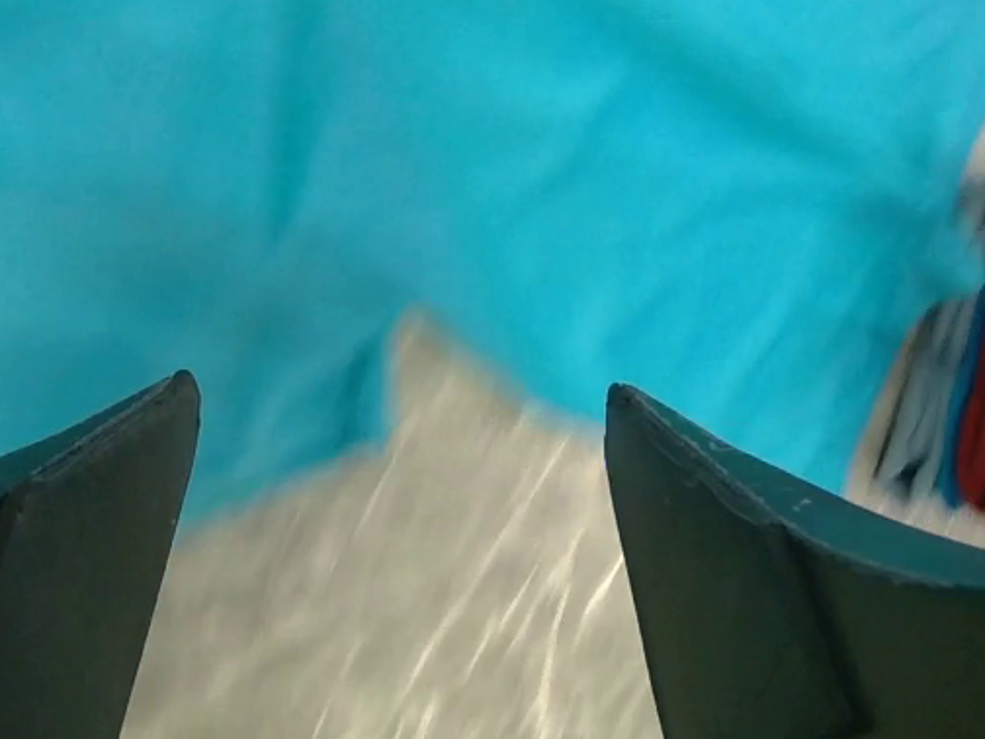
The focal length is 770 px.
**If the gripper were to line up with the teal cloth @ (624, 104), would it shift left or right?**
right

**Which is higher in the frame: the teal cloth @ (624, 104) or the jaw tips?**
the teal cloth @ (624, 104)

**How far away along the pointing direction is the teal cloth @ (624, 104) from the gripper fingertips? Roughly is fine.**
7 in

